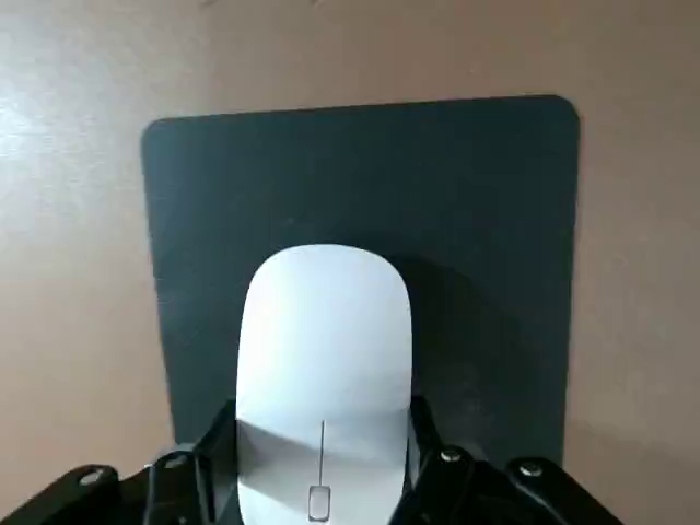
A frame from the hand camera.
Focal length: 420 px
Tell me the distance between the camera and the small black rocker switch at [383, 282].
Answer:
The camera can't see the small black rocker switch from here.
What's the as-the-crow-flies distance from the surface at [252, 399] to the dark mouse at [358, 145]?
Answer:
The camera can't see the dark mouse from here.
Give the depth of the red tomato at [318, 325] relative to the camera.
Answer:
This image doesn't seem to have a red tomato in it.
Locate a white mouse with one point.
Answer:
[324, 366]
Depth estimate for the surface at [165, 401], please.
Answer:
7.2 inches
